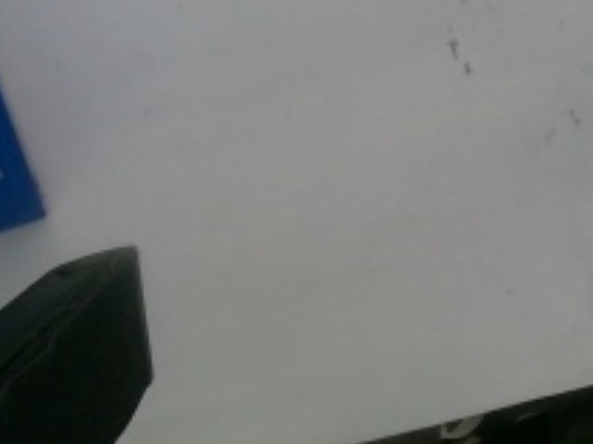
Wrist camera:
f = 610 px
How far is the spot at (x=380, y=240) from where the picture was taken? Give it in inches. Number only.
10.4
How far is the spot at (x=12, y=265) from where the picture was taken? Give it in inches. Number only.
10.8
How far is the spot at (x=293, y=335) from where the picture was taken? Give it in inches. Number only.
10.7
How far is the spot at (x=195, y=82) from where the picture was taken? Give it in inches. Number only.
10.1
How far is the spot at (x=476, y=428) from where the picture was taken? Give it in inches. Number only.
20.3
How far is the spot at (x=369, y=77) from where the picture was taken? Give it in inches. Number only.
10.0
